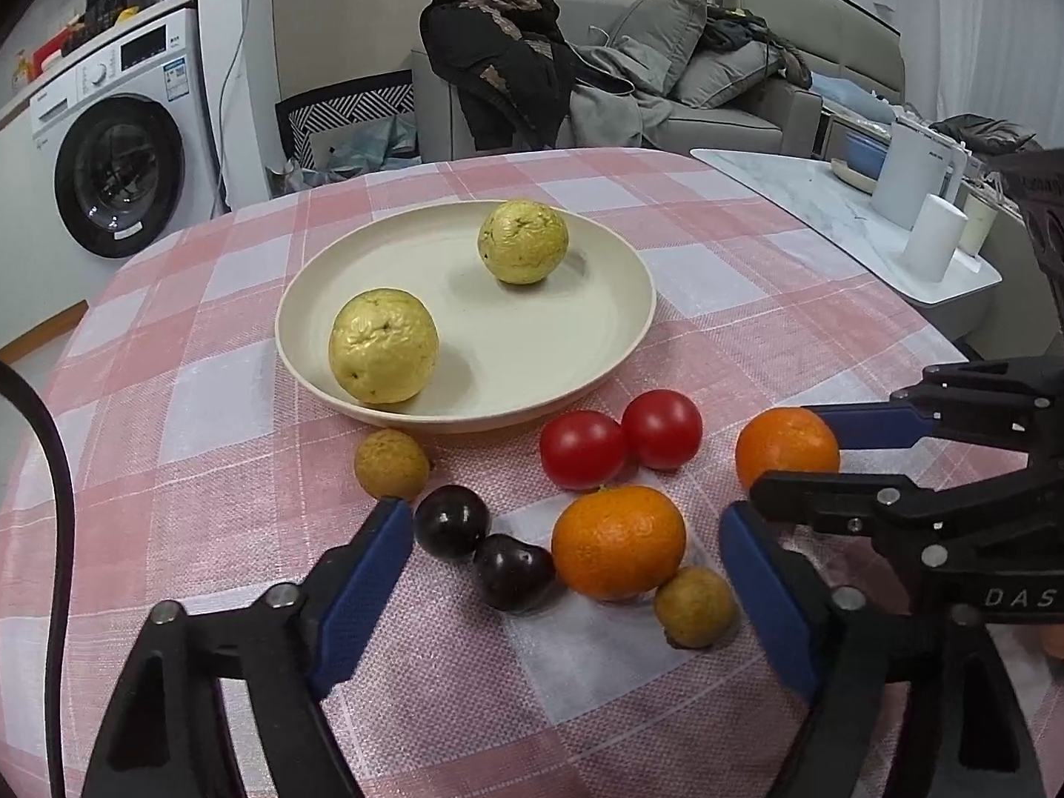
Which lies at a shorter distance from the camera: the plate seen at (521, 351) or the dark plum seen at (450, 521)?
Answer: Looks like the dark plum.
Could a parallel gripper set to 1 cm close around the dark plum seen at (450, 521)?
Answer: No
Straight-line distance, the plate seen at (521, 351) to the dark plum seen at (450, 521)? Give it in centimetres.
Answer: ~10.6 cm
